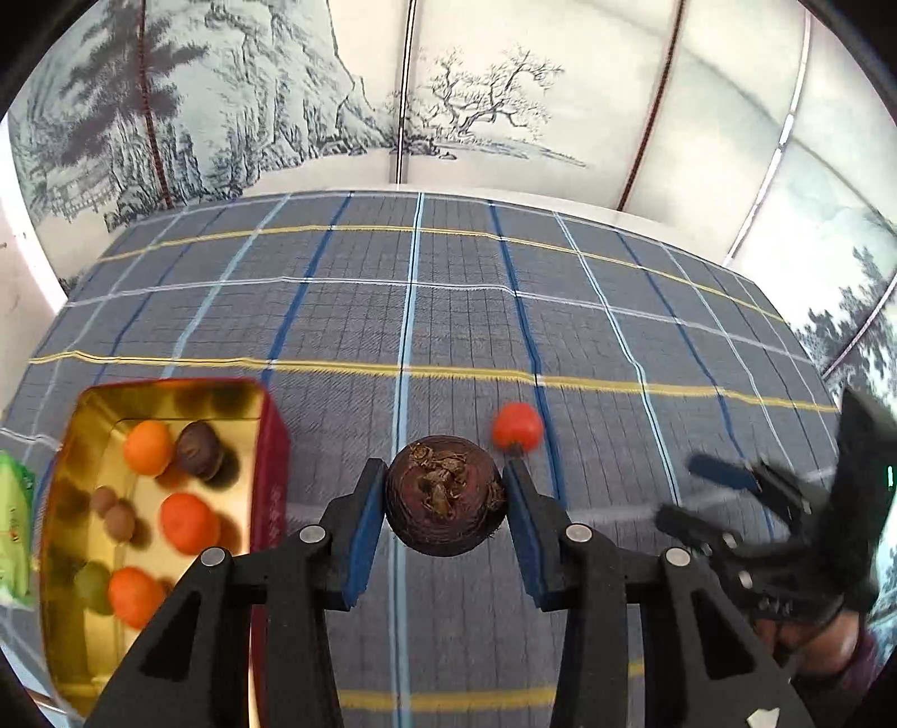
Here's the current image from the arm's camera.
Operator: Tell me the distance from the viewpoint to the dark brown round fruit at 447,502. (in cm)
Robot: Looks like 9.2 cm.
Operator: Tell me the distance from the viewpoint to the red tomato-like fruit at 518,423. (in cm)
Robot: Looks like 20.8 cm.
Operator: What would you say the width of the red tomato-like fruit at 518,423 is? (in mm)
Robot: The red tomato-like fruit at 518,423: about 32 mm.
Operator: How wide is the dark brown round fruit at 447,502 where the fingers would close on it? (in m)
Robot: Looks like 0.036 m.
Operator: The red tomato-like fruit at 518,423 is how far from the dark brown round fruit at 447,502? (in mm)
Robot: About 124 mm, straight-line.
